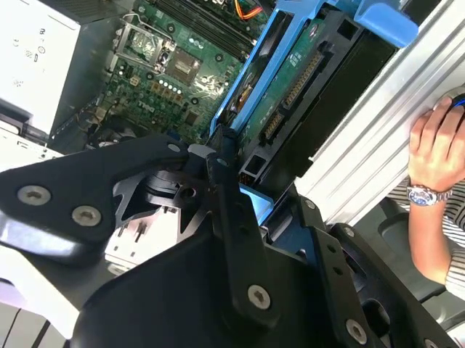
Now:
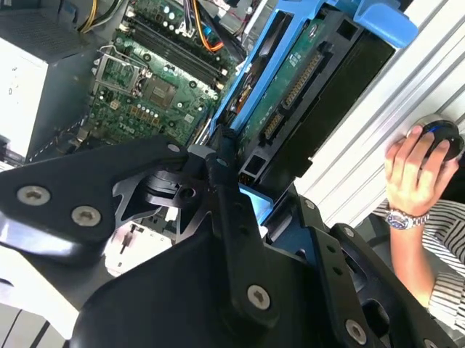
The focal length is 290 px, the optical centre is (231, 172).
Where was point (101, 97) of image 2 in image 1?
[120, 72]
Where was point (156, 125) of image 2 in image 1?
[178, 103]
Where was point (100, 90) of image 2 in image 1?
[119, 65]
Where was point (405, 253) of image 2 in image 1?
[425, 230]
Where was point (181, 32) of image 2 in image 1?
[210, 0]
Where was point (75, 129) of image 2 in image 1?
[93, 108]
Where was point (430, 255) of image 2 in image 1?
hidden
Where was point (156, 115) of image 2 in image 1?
[179, 91]
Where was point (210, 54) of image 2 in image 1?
[241, 23]
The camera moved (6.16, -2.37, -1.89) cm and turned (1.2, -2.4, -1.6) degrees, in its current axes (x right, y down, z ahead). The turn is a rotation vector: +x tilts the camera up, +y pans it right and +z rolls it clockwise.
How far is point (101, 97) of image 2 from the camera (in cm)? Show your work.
In image 1: (120, 72)
Lens distortion: small
Corrected for the turn = (120, 72) rotated by (-1.2, 2.4, 1.6) degrees = (137, 77)
Disparity in x = 137 - 101 = 36 px
Pixels from centre = 137 - 231 = -94 px
Depth = (focal length * move right - pixels from centre * move ahead) / disparity = (290 * 6.16 - (-94) * (-1.89)) / 36 = (1786.4 - 177.66) / 36 = 1608.74 / 36 = 44.7 cm
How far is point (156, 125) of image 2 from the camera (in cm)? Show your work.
In image 1: (178, 103)
Lens distortion: small
Corrected for the turn = (178, 103) rotated by (-1.2, 2.4, 1.6) degrees = (193, 109)
Disparity in x = 193 - 156 = 37 px
Pixels from centre = 193 - 231 = -38 px
Depth = (focal length * move right - pixels from centre * move ahead) / disparity = (290 * 6.16 - (-38) * (-1.89)) / 37 = (1786.4 - 71.82) / 37 = 1714.58 / 37 = 46.3 cm
